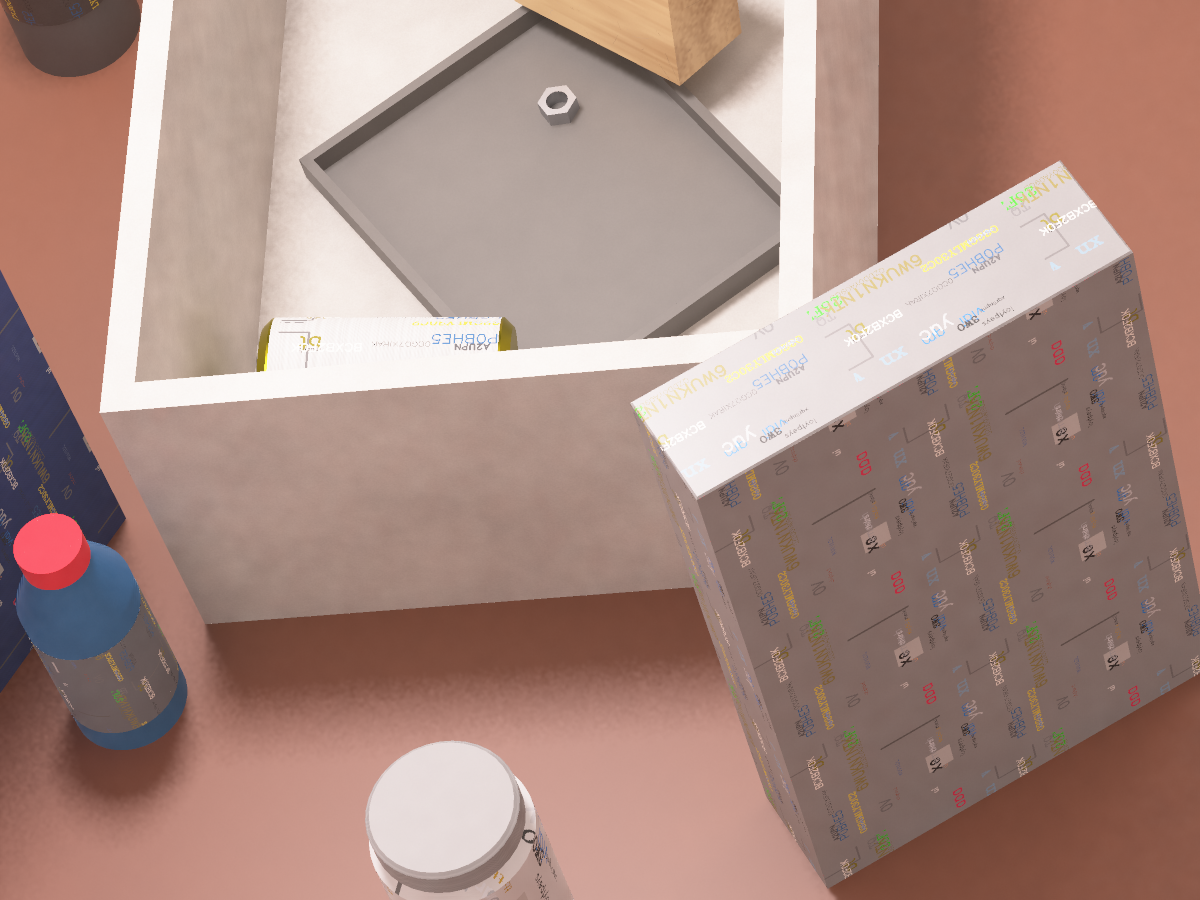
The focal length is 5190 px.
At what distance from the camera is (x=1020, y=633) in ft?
6.859

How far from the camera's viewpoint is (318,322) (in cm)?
226.7

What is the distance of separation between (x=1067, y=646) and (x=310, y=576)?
13.76 inches

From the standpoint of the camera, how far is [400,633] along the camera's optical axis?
2274 mm

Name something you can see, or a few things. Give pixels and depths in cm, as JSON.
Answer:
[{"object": "tray", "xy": [555, 198], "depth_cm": 238.1}, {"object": "box", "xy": [935, 521], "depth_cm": 200.2}]

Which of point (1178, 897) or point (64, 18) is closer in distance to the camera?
point (1178, 897)

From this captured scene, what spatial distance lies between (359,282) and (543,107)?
0.391 ft

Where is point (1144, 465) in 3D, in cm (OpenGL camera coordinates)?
(21.5, -0.6, -204.6)

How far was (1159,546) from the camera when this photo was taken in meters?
2.095

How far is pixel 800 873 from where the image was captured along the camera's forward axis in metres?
2.168

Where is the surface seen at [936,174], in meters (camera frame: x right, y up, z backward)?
(0.153, 0.125, -2.354)

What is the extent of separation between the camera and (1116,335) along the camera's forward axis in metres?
1.971

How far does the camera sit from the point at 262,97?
7.940 feet

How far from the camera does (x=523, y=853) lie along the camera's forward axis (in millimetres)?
2045

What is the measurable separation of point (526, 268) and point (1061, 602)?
1.244 ft

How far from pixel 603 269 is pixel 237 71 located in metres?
0.193

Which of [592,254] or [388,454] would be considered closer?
[388,454]

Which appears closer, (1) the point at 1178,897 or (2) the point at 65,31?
(1) the point at 1178,897
